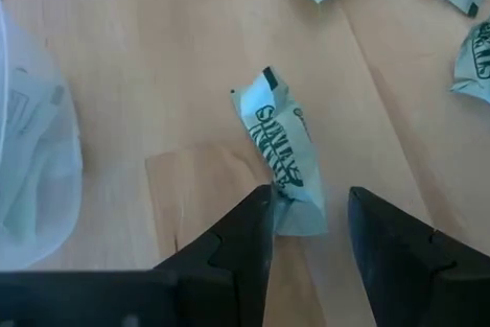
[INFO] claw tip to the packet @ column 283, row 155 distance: 0.7 in
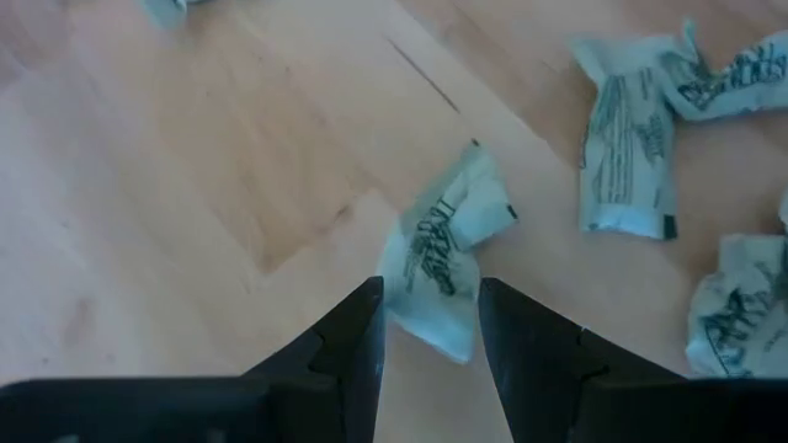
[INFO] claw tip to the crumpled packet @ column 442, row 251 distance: 0.5 in
